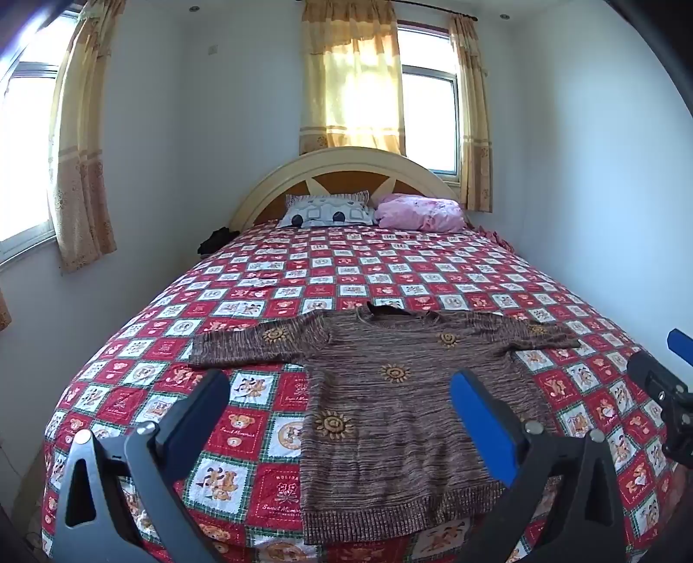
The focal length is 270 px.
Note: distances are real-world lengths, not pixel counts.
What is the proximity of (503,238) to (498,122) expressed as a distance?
104.7 centimetres

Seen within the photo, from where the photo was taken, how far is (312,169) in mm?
1779

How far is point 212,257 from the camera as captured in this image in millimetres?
1239

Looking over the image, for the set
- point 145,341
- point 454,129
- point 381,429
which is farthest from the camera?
point 454,129

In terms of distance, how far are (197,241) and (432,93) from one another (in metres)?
2.326

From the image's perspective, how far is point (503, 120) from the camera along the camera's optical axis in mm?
1557

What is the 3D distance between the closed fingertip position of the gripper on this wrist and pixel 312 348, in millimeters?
399

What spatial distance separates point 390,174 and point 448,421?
1.815 meters

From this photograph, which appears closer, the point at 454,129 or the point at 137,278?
the point at 137,278

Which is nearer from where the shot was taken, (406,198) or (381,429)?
(381,429)

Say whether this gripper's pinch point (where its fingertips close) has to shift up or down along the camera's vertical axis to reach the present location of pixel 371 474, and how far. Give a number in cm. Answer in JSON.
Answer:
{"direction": "down", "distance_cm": 18.7}

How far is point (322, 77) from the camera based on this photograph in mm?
1470

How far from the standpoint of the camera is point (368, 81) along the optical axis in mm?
1505

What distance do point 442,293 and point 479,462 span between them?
1.793ft

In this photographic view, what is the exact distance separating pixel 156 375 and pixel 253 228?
1.584 meters

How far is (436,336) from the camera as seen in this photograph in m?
0.535

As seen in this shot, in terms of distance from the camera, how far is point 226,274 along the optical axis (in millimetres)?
946

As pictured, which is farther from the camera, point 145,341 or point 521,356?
point 145,341

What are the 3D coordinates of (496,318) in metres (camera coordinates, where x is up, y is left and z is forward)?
(-0.059, -0.405, 0.592)

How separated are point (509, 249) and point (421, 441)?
2.041 metres

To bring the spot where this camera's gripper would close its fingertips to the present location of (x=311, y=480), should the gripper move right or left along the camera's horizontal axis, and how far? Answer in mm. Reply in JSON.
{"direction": "left", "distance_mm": 32}

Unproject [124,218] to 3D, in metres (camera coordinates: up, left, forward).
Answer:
(0.478, 1.338, 1.207)

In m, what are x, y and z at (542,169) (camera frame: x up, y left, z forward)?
(1.027, -1.672, 1.507)

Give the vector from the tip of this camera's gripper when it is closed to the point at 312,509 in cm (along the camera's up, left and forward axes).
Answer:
(-20.7, 3.0, 9.5)

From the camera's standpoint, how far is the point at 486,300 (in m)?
0.706

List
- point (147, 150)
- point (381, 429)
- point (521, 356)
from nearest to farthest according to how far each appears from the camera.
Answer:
point (381, 429) < point (521, 356) < point (147, 150)

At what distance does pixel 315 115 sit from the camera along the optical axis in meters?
1.615
